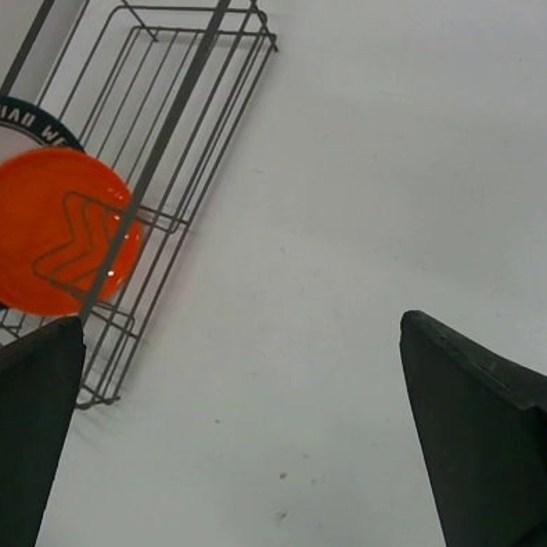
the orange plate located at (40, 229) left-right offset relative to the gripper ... left: 7.3 inches
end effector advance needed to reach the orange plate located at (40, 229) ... 9.6 inches
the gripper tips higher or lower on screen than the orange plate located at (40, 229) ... lower
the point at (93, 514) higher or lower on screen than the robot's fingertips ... lower
